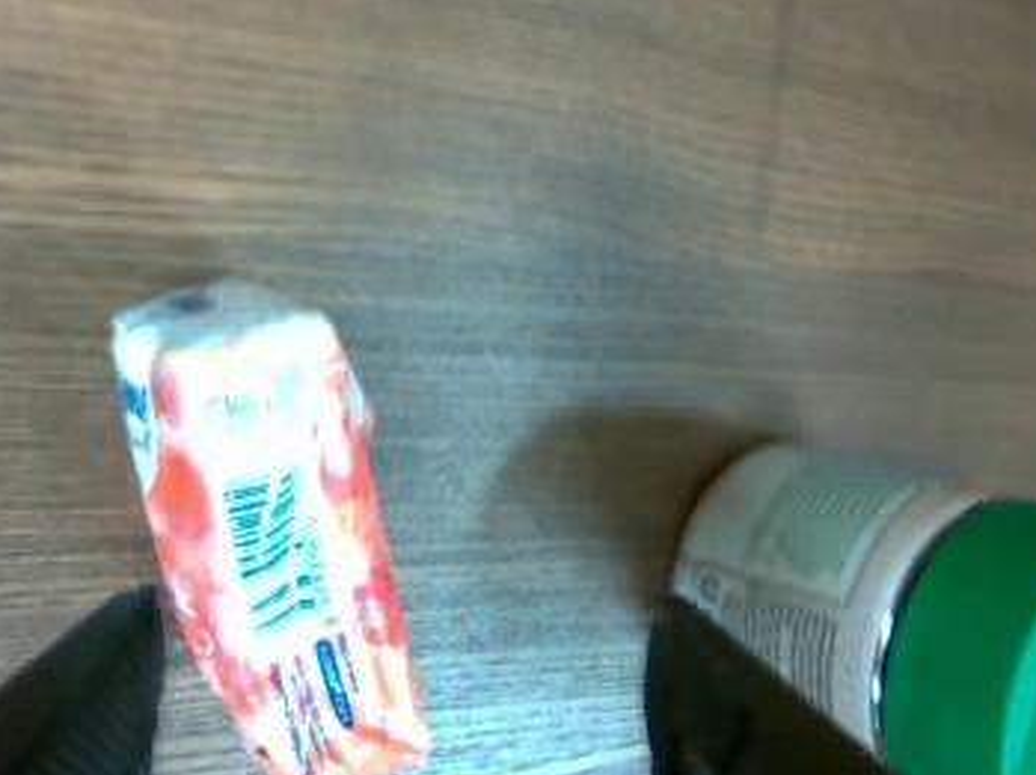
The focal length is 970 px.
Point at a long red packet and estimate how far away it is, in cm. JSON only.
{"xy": [244, 405], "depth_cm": 12.3}
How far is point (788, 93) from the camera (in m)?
0.245
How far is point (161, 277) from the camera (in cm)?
17.7
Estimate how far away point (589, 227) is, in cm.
21.9
